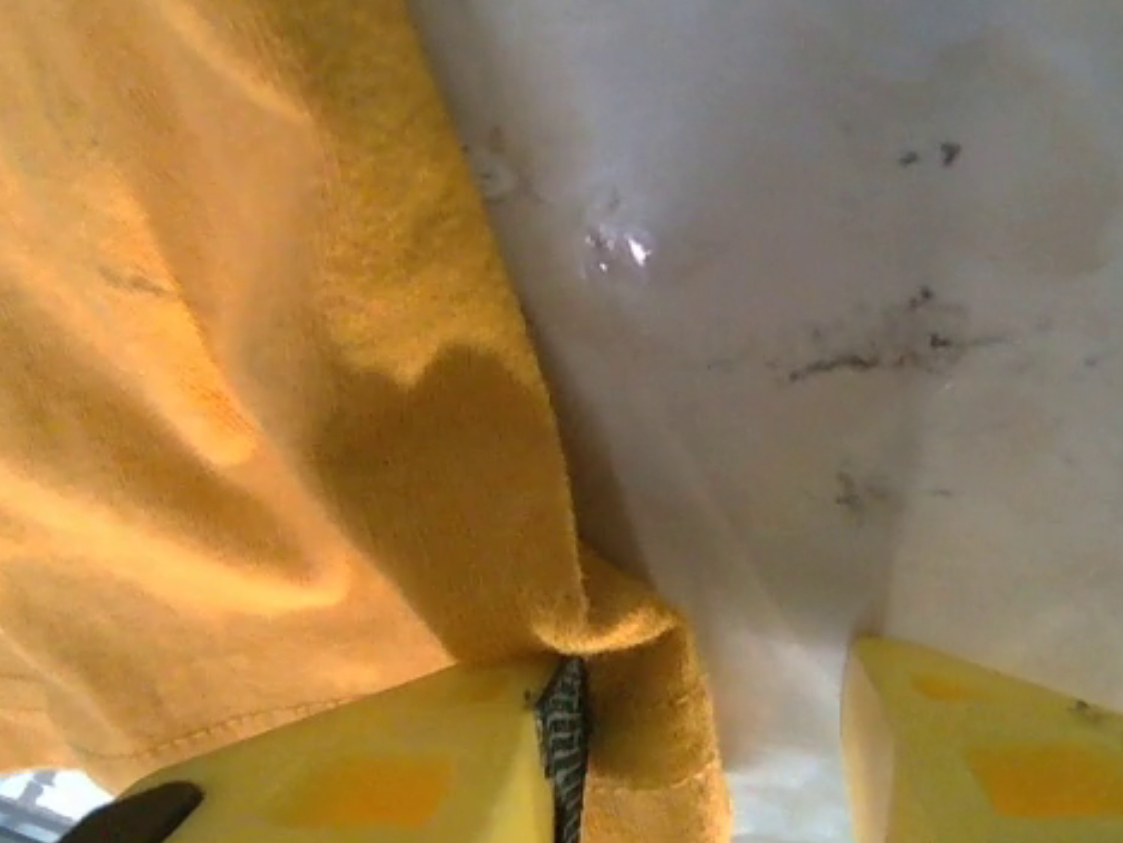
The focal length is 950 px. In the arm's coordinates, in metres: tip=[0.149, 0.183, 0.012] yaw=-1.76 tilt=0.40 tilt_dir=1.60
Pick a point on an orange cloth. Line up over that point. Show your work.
Orange cloth: pixel (255, 479)
Spot straight below the gripper: (712, 684)
Offset right in the picture: about -0.052 m
Offset up in the picture: about 0.012 m
Picture right, in the arm's axes = (cos(yaw), sin(yaw)) = (cos(-1.76), sin(-1.76)) = (-0.188, -0.982)
Picture up, in the arm's axes = (-sin(yaw), cos(yaw)) = (0.982, -0.188)
Move = offset right * picture right + offset up * picture up = -0.052 * (-0.188, -0.982) + 0.012 * (0.982, -0.188) = (0.022, 0.049) m
New position = tip + move = (0.149, 0.183) + (0.022, 0.049) = (0.171, 0.232) m
Length of the move = sqrt(0.022^2 + 0.049^2) = 0.054 m
Lined up before the move (within 0.02 m)? 0.054 >= 0.02, so no
